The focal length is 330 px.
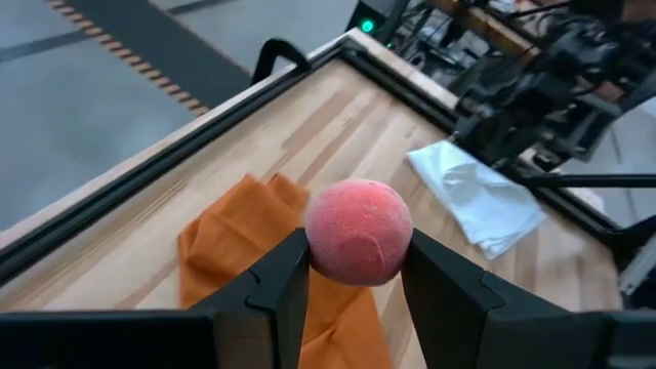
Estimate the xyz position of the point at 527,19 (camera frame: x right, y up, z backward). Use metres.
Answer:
(0.945, 0.805, -1.575)

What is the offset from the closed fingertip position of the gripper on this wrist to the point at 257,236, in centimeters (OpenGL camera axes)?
(-9.1, -3.5, -26.3)

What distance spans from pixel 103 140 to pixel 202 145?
1203 millimetres

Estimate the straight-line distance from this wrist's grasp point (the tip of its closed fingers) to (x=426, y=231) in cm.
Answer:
44.4

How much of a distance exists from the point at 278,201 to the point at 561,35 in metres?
0.49

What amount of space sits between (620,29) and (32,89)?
1920 millimetres

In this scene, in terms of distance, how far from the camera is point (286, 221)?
1.297 ft

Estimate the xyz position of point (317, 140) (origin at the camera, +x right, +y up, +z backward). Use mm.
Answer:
(-22, 78, -557)

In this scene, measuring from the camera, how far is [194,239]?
14.29 inches

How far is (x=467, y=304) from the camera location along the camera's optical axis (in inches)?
2.51

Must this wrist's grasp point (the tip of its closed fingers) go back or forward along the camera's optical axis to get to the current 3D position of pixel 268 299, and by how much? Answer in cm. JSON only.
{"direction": "back", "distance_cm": 4.9}

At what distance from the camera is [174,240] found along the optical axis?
368 millimetres

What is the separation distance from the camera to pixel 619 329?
0.116ft

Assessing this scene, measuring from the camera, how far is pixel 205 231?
0.34 m

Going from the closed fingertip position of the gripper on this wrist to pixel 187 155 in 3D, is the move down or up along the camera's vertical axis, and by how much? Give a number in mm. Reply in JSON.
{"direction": "up", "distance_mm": 62}

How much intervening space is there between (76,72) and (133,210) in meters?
1.61

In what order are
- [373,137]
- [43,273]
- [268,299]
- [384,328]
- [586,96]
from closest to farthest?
1. [268,299]
2. [43,273]
3. [384,328]
4. [586,96]
5. [373,137]

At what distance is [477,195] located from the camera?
61.2cm

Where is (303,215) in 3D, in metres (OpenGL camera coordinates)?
(-0.035, -0.037, -0.439)

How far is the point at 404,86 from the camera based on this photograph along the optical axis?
76.3 centimetres

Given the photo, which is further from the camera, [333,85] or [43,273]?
[333,85]

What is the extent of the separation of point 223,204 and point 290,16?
2702 millimetres

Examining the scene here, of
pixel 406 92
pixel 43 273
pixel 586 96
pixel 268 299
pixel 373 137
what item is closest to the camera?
pixel 268 299

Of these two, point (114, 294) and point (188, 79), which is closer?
point (114, 294)

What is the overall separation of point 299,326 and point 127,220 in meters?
0.35

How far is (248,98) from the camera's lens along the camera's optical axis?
1.761 feet

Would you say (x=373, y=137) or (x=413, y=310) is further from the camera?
(x=373, y=137)
